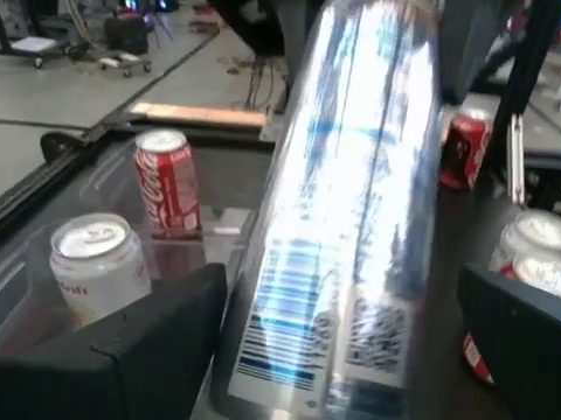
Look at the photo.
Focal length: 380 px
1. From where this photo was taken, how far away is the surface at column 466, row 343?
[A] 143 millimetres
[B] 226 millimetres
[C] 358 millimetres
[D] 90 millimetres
C
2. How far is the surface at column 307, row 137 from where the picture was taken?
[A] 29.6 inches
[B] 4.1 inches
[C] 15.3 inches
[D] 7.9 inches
B
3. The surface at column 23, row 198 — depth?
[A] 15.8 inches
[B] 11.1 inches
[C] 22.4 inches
C
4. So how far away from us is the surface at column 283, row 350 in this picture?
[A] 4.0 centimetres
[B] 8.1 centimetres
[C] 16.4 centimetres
B
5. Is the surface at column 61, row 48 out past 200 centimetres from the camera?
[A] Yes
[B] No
A
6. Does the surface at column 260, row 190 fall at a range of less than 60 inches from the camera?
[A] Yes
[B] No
A
